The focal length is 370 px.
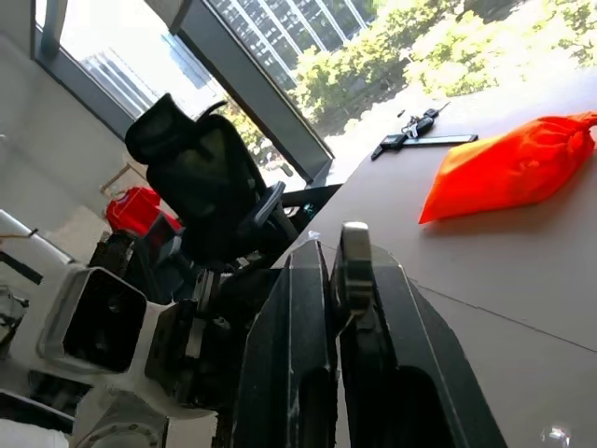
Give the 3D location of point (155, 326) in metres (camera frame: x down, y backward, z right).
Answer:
(0.052, -0.200, -0.075)

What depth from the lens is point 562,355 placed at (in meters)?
0.287

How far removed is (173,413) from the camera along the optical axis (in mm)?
197

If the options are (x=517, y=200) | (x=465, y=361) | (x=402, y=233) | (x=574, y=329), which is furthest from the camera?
(x=402, y=233)

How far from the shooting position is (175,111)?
111.9cm

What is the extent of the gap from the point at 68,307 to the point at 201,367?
0.235 feet

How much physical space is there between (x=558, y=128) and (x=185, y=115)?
98.2 cm

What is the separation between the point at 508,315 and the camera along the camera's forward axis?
0.337 meters

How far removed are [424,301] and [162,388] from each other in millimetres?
166

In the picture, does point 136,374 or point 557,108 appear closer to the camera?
point 136,374

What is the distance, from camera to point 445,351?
0.063 metres

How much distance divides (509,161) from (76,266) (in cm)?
42.7

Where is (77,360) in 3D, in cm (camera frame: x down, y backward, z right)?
(5.7, -16.2, -9.5)

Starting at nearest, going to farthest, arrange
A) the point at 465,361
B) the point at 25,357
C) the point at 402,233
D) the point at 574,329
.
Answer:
the point at 465,361
the point at 25,357
the point at 574,329
the point at 402,233

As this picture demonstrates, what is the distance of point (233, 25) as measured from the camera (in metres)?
1.376

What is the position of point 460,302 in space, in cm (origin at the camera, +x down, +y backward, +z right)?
(7.5, -38.0, 16.9)

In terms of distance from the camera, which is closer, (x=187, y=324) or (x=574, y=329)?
(x=187, y=324)

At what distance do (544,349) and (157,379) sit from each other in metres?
0.291

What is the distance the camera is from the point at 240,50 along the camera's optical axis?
1.393 meters

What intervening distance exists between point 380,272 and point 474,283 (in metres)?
0.352

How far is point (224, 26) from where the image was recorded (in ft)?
4.459

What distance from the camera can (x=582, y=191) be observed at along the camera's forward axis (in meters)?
0.373

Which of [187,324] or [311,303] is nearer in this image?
[311,303]
